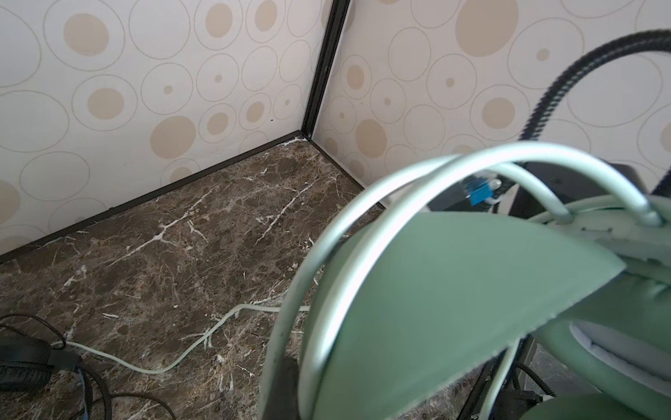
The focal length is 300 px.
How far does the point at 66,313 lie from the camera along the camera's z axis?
18.07 inches

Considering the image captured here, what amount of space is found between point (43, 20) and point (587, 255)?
22.91 inches

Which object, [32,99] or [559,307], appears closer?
[559,307]

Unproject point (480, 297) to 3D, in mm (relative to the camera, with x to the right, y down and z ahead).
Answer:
(33, 19, 74)

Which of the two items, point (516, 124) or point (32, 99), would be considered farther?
point (516, 124)

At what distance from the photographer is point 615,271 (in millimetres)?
75

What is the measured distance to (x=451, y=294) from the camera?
0.248 feet

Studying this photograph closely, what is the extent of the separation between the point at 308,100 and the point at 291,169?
22.9 centimetres

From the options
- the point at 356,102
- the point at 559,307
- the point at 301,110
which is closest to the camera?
the point at 559,307

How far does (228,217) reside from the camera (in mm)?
665

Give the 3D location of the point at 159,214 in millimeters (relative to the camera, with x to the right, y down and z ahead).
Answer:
(-385, 8, 615)

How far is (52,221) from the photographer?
20.93 inches

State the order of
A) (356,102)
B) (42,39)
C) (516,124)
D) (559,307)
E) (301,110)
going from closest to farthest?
(559,307)
(42,39)
(516,124)
(356,102)
(301,110)

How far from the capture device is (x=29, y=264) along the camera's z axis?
480mm

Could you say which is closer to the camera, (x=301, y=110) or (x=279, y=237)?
(x=279, y=237)

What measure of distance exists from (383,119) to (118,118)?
1.972ft

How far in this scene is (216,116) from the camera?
26.77 inches

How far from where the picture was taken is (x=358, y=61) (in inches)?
30.56

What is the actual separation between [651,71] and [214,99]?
29.38 inches

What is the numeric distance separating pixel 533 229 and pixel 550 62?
0.600 m

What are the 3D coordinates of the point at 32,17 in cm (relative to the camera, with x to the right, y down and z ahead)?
(-39.4, -23.4, 34.4)

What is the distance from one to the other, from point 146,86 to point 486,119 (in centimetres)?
66.5

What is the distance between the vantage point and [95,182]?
1.817 ft
